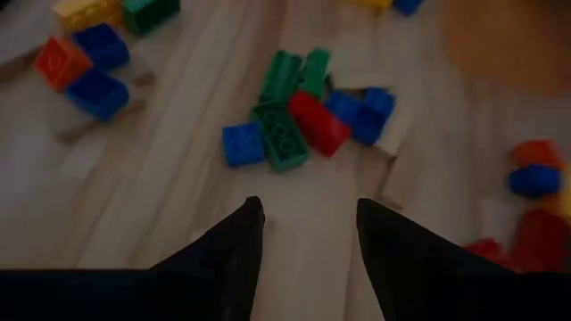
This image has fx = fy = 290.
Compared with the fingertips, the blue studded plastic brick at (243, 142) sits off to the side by 50 mm left.
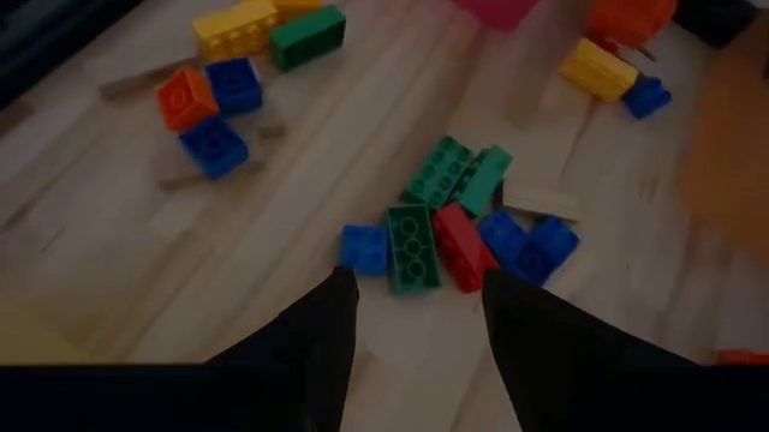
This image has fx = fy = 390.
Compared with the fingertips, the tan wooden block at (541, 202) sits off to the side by 118 mm right.
